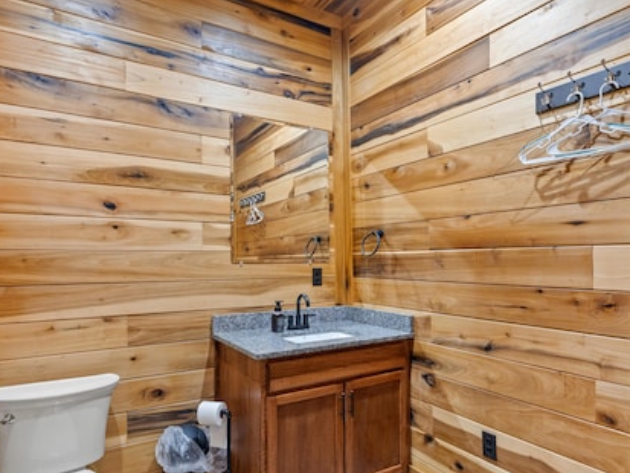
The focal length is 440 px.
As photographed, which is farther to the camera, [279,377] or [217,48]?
[217,48]

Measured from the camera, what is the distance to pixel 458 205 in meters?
2.11

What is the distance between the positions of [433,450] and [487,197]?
131 cm

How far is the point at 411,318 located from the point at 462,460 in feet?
2.41

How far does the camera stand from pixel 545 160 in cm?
174

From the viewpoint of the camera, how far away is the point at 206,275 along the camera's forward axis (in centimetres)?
239

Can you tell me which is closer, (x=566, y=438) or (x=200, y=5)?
(x=566, y=438)

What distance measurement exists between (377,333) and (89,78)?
1.93 metres

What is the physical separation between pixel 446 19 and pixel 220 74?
1.23 metres

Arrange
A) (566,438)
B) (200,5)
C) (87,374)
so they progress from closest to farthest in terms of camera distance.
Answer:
1. (566,438)
2. (87,374)
3. (200,5)

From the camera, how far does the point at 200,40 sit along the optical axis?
2453 mm

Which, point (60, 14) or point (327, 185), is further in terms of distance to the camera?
point (327, 185)

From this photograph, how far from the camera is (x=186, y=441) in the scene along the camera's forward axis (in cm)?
212

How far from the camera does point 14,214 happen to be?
1.98 metres

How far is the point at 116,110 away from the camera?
2.22m

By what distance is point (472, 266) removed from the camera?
80.2 inches

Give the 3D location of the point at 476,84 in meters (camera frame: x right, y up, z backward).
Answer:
(0.76, 0.70, -2.06)

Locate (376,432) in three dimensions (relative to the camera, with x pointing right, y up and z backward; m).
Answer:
(0.32, -1.01, -2.19)

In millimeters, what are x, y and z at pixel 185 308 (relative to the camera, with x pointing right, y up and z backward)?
(-690, -391, -2323)

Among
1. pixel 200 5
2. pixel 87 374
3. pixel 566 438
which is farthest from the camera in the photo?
pixel 200 5

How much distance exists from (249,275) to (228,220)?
0.34 m

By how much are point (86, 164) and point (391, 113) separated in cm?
164

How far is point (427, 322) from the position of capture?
7.43 feet
